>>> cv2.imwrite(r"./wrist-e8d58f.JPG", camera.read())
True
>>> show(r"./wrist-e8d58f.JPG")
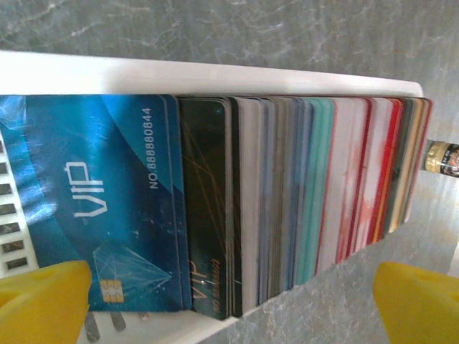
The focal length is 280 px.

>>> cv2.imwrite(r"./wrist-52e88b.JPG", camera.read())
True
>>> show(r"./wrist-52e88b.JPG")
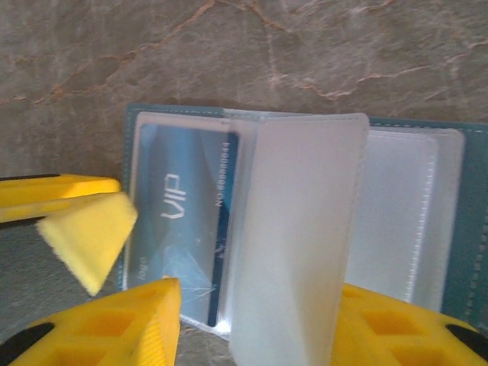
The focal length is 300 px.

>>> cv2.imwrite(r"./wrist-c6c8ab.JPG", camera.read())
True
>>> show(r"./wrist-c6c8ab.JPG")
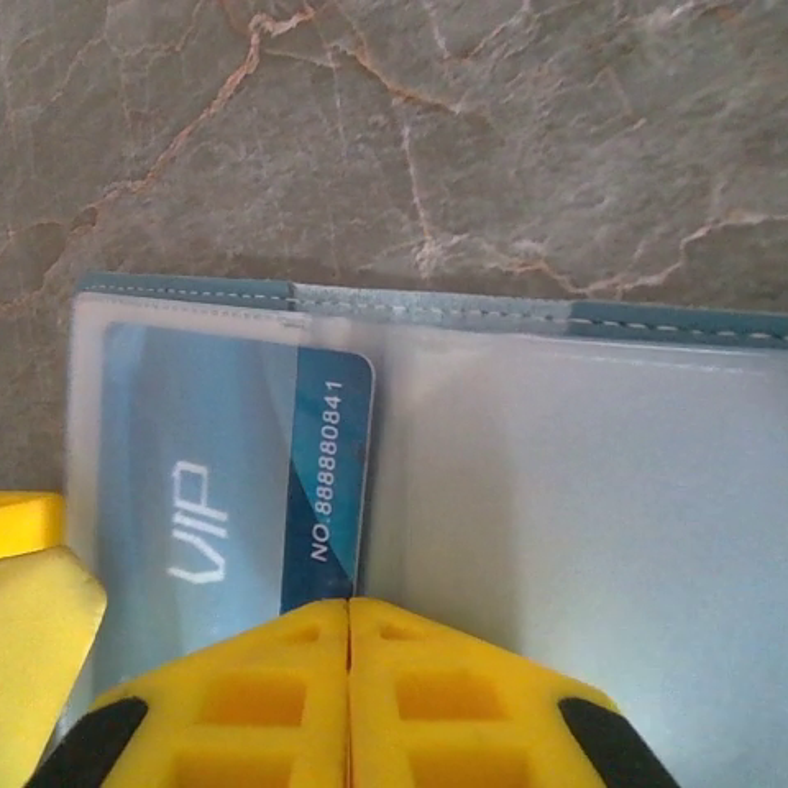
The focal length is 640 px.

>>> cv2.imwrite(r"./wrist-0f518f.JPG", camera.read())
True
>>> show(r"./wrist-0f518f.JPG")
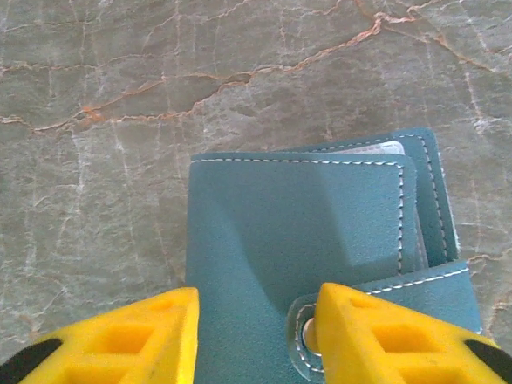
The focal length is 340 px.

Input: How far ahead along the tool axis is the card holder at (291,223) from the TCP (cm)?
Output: around 0.8cm
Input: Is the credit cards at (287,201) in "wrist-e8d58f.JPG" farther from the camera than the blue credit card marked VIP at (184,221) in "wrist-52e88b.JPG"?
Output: no
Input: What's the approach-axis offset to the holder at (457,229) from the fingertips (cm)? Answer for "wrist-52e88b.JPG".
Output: around 0.6cm
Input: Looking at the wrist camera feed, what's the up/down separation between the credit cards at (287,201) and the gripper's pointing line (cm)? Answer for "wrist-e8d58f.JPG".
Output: 1.5cm up
